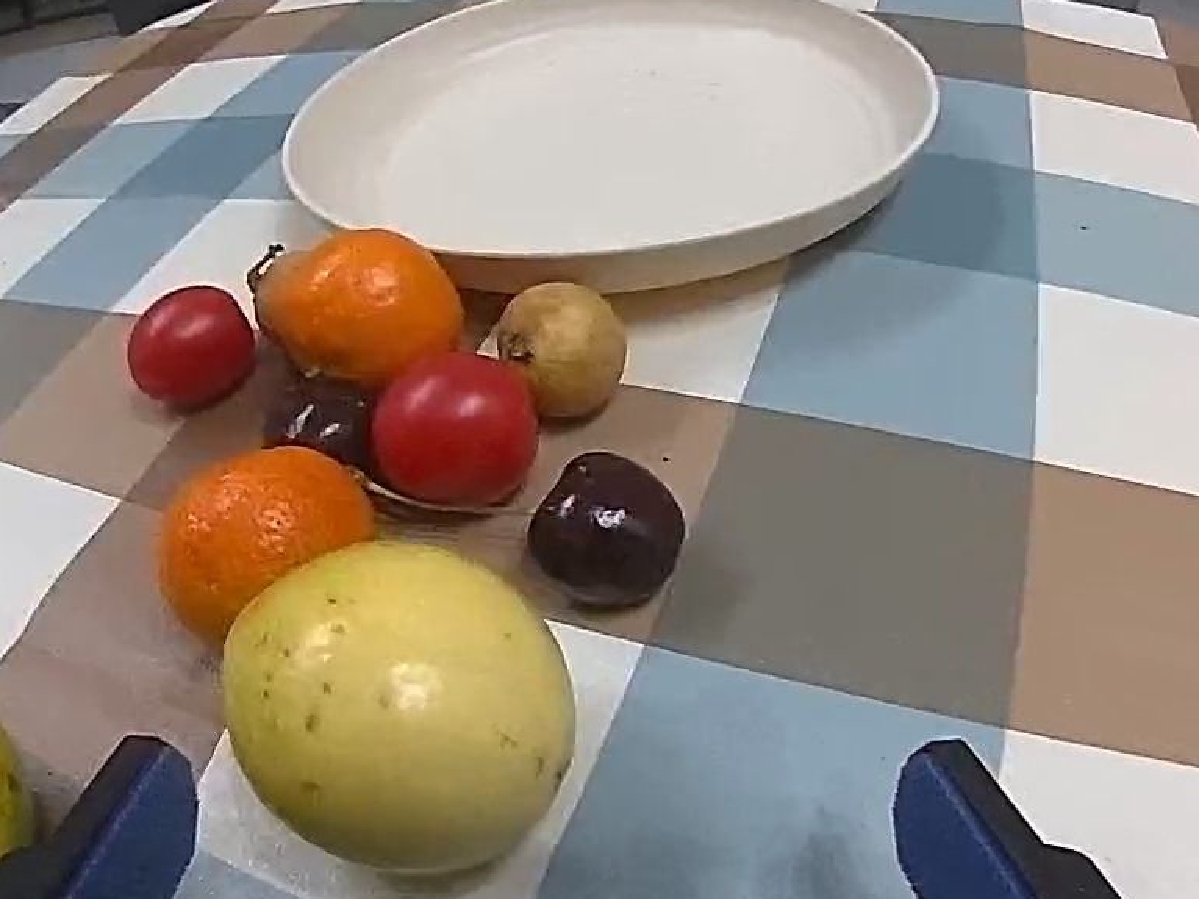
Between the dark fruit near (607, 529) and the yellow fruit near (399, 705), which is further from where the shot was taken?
The dark fruit
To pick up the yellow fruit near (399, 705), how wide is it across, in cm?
Roughly 4.8 cm
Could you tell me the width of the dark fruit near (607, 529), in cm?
Roughly 2.5 cm
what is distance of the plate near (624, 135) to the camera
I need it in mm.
Roughly 291 mm
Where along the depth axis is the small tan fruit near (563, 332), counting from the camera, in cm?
Roughly 19.3 cm
